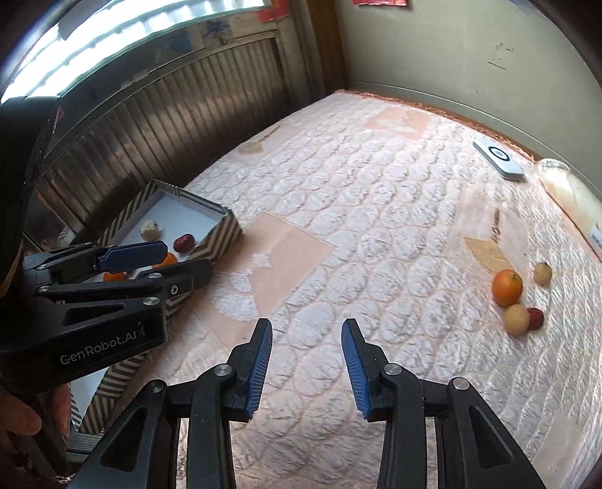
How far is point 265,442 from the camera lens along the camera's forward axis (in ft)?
0.45

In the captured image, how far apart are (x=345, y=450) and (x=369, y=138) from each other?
15.56 inches

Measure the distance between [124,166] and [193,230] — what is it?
0.25 m

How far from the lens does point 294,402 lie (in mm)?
152

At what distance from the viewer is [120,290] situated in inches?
3.07

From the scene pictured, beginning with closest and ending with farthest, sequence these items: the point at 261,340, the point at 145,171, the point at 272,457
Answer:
the point at 261,340, the point at 272,457, the point at 145,171

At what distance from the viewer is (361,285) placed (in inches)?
7.58

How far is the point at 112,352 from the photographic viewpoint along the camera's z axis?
0.186ft

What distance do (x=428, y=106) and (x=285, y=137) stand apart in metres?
0.36

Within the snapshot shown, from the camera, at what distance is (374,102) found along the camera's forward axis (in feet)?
1.32

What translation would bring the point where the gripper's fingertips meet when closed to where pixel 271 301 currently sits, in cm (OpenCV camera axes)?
(-2.8, -0.7, 7.0)

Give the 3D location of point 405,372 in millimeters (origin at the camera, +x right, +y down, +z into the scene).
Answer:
(38, 39, 74)

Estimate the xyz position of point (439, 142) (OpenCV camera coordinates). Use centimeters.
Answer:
(22.2, -20.1, 28.8)

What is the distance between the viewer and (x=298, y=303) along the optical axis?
0.637 feet

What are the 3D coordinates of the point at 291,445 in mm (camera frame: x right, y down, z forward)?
(-9, 131, 133)

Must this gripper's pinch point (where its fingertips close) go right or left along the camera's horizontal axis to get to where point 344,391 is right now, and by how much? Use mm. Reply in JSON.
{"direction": "right", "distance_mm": 29}

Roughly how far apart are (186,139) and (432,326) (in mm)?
525

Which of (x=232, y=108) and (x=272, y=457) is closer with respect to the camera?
(x=272, y=457)

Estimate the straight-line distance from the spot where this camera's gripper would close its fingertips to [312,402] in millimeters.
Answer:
67

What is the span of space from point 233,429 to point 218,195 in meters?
0.28

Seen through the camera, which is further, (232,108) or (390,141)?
(232,108)

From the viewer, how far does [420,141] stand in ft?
0.97

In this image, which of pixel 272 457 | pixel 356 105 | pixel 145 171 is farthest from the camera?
pixel 356 105

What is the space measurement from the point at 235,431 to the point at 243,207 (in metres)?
0.24

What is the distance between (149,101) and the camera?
27.9 cm

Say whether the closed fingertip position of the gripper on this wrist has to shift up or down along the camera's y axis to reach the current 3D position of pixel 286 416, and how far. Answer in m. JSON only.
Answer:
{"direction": "down", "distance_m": 0.074}
